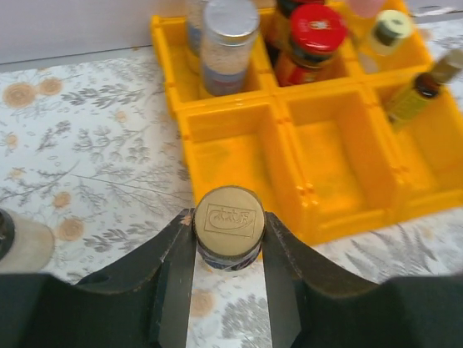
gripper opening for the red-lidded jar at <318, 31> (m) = 0.05
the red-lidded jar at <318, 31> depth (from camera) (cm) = 36
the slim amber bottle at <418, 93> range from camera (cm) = 39
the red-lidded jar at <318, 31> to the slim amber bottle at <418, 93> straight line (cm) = 15
